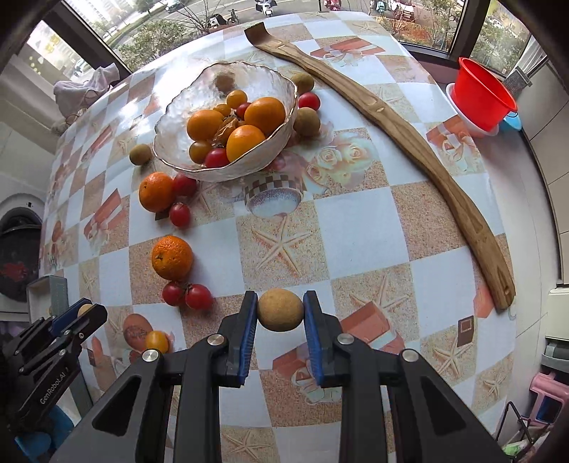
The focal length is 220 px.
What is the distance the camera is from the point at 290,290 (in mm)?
162

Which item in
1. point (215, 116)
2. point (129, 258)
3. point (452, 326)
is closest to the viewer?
point (452, 326)

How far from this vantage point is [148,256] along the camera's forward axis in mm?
191

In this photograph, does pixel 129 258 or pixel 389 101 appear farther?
pixel 129 258

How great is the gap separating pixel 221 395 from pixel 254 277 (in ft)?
0.373

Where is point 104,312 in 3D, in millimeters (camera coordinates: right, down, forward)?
(-158, 62, 143)

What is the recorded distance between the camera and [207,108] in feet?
0.622

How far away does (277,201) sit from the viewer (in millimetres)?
176

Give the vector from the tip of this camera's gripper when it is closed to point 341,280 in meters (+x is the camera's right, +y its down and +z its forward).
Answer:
(0.045, -0.009, 0.027)

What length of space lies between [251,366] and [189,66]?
407mm

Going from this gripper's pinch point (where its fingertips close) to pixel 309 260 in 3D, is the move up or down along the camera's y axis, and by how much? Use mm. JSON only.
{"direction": "up", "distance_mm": 24}

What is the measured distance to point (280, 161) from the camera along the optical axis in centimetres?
18.1

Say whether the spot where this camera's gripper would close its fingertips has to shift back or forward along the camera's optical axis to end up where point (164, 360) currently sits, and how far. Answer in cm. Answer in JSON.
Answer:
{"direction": "back", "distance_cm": 6.5}

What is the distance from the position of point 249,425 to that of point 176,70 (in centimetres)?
47.7

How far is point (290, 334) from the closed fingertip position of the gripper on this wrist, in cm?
4.3

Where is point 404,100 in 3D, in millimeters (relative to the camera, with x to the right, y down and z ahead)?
(133, -152, 167)

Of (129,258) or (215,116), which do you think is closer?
(215,116)

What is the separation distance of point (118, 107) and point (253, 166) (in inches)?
14.12

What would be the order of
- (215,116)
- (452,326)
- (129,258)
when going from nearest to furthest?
(452,326)
(215,116)
(129,258)

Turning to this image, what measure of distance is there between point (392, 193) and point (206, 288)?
0.553 ft

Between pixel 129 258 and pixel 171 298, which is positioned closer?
pixel 171 298

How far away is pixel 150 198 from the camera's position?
0.169m

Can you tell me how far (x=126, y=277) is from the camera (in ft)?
0.631

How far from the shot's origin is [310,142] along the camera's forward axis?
0.179 m

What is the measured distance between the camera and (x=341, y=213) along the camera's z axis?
16.5 centimetres

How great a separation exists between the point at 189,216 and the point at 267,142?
0.096 metres

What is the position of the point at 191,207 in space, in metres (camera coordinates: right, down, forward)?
(-0.081, -0.033, 0.190)
